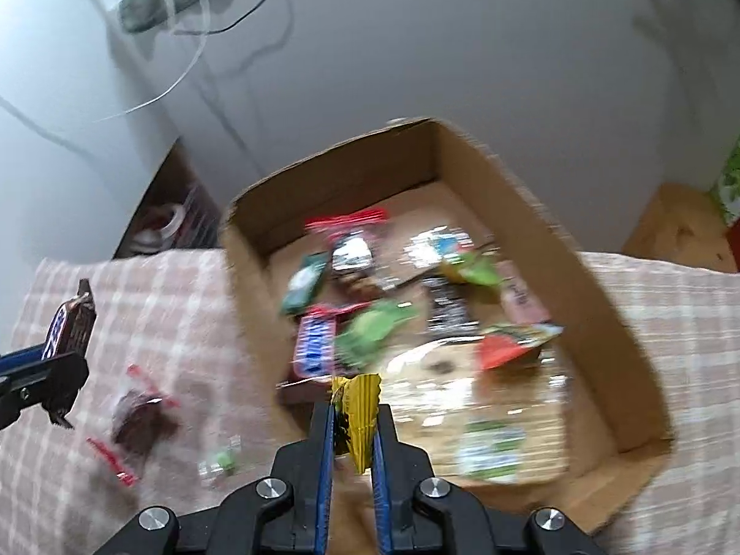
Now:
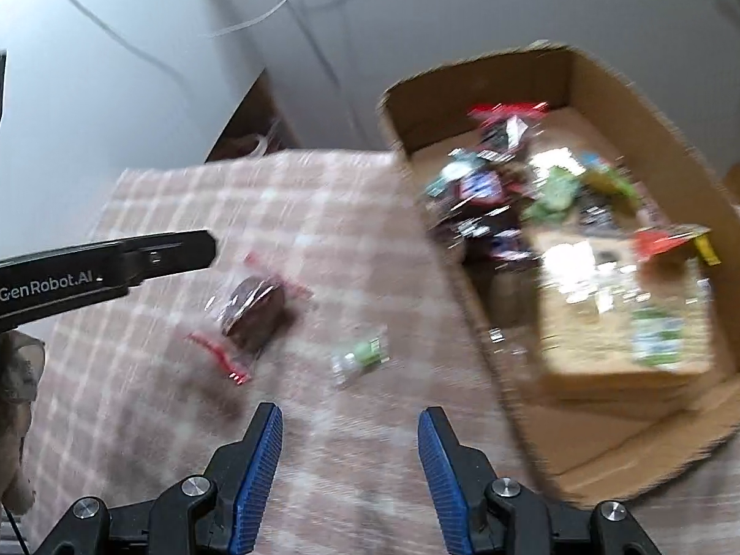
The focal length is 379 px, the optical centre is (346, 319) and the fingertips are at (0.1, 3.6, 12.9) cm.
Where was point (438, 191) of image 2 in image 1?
[284, 305]
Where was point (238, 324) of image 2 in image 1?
[122, 434]
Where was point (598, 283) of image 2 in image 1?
[428, 398]
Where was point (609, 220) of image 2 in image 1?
[461, 315]
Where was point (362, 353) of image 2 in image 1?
[223, 459]
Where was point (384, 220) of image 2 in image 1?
[243, 329]
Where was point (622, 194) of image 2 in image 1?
[474, 284]
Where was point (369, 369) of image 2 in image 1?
[230, 472]
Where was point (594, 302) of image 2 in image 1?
[421, 419]
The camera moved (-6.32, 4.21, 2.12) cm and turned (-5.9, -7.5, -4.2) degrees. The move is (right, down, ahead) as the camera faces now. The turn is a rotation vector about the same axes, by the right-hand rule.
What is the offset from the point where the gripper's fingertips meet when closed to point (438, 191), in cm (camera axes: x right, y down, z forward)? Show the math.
In image 1: (284, 305)
Lens distortion: small
With the camera's turn undone = (284, 305) rotated by (5.9, 7.5, 4.2) degrees = (336, 263)
Parallax in x = 336 − 438 = -102 px
Pixels from centre = 336 − 346 = -10 px
Depth = (focal length × move right − pixels from centre × move ahead) ÷ parallax = (379 × (-6.32) − (-10) × 2.12) ÷ (-102) = (-2395.28 − (-21.2)) ÷ (-102) = -2374.08 ÷ (-102) = 23.3 cm
Right of the camera ≈ 6.0 cm
Down from the camera ≈ -8.4 cm
From the fingertips = (right, down, depth) − fingertips = (6.0, -8.4, 23.3) − (0.1, 3.6, 12.9) = (5.9, -12.0, 10.4) cm
Is that point where the fingertips would close? no
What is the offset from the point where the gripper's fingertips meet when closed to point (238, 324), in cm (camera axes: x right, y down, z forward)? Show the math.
In image 1: (122, 434)
Lens distortion: too large to triangulate
Depth by eye ≈ 22.4 cm
Right of the camera ≈ -6.5 cm
Down from the camera ≈ 0.4 cm
From the fingertips = (right, down, depth) − fingertips = (-6.5, 0.4, 22.4) − (0.1, 3.6, 12.9) = (-6.6, -3.2, 9.5) cm
Is that point where the fingertips would close? no
